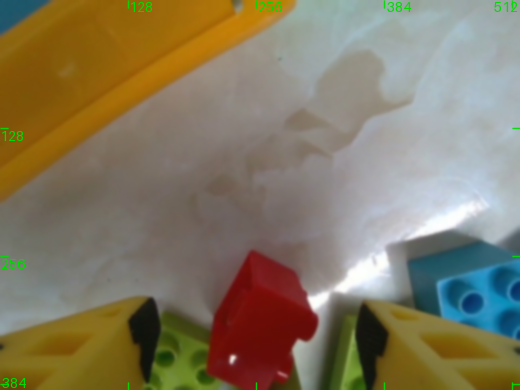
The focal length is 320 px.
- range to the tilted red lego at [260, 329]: 0.091 metres
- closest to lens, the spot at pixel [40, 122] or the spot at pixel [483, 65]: The spot at pixel [40, 122]
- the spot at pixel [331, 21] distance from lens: 0.108 metres
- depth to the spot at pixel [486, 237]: 0.123 metres
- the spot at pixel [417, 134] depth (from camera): 0.116 metres
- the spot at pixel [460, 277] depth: 0.105 metres
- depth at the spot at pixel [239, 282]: 0.110 metres
